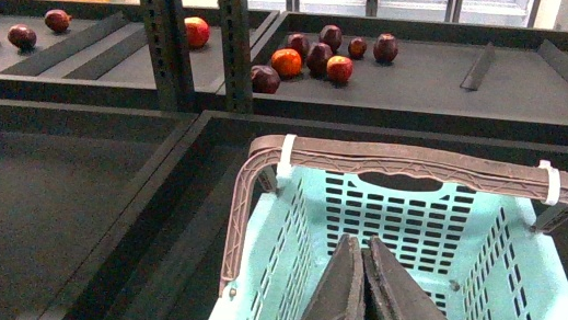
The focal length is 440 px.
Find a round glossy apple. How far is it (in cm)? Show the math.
Location: (339, 67)
Endpoints: (340, 56), (340, 83)
Apparent span = 83 - 56 = 27 px
True span ≈ 7.5 cm
Distance from the camera = focal length · true span / apparent span = 440 · 7.5 / 27 = 122.2 cm
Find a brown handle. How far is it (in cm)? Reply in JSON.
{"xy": [333, 156], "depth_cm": 35.0}
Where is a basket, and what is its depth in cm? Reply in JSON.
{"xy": [466, 238], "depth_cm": 57.2}
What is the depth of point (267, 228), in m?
0.432
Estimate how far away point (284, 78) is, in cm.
126.9
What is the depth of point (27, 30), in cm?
139.2
